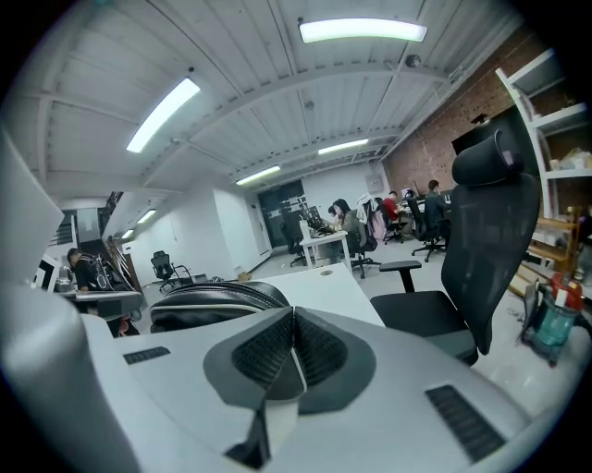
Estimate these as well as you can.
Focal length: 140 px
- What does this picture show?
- It is a fisheye view of an open office with a white corrugated ceiling, where people sit working at desks in the background, with a gripper in front and a black mesh chair on the right.
- Estimate the distance between the camera and the point at 373,178. Report lengths in m. Answer in JSON.
- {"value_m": 4.08}
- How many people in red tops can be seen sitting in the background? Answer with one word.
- One
- What's the camera's distance to the bag @ 217,299? Report lengths in m. Answer in JSON.
- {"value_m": 0.14}
- Depth to the point at 393,238, please. Report lengths in m. Answer in JSON.
- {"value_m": 3.25}
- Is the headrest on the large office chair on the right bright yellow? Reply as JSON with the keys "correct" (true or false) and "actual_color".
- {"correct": false, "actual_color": "black"}
